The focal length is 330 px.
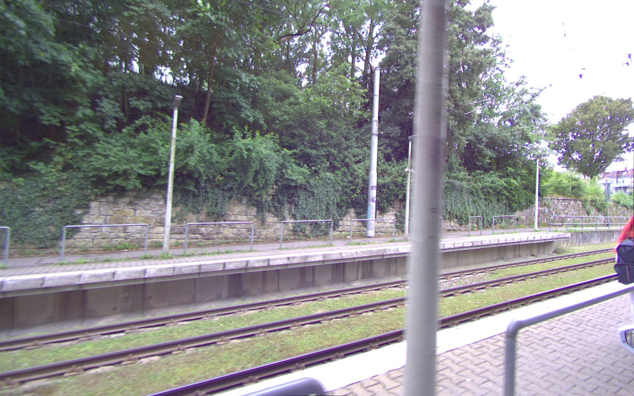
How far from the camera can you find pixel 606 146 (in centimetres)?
3745

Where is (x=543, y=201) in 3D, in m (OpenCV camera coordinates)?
(16.56, 0.06, 24.00)

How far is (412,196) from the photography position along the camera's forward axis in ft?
3.72

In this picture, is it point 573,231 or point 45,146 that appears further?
point 573,231

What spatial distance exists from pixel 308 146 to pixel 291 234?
4219 millimetres

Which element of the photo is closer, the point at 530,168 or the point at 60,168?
the point at 60,168

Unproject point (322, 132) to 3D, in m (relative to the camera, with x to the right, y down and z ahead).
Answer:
(0.15, -2.93, 14.65)

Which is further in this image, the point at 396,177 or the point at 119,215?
the point at 396,177

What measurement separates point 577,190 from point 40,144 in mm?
33900

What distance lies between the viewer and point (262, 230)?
41.8 feet

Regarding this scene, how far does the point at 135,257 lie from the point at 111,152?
11.6ft

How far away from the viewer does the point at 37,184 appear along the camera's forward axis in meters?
9.45

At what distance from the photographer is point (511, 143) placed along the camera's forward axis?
2072cm

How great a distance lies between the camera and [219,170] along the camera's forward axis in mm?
12048

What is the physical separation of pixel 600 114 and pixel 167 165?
45.7 m

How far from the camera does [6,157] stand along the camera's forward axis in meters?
9.81

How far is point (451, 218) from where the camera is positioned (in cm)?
1855

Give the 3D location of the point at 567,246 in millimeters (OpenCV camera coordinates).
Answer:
(13766, 2480, 18062)

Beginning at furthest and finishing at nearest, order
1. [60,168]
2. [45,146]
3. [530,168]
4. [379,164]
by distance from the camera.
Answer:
1. [530,168]
2. [379,164]
3. [45,146]
4. [60,168]

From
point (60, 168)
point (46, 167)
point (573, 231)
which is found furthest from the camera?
point (573, 231)

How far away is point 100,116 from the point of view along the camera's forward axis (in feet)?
34.0

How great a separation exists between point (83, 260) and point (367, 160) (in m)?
11.4

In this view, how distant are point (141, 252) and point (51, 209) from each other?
2.80m
